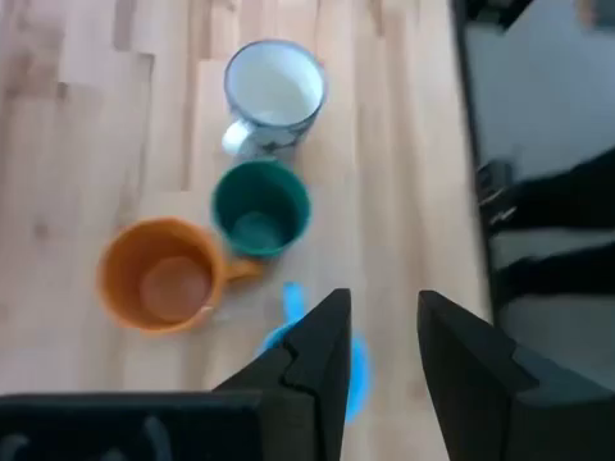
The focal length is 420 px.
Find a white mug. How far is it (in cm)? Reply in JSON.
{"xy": [274, 77], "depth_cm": 36.1}
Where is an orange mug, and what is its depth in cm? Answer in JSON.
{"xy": [167, 273], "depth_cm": 38.9}
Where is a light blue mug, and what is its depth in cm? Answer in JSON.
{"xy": [291, 292], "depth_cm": 34.1}
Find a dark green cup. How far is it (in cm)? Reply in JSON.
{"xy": [260, 205], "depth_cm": 41.4}
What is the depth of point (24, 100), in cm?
40.1
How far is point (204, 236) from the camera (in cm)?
31.8
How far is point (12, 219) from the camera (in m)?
0.373
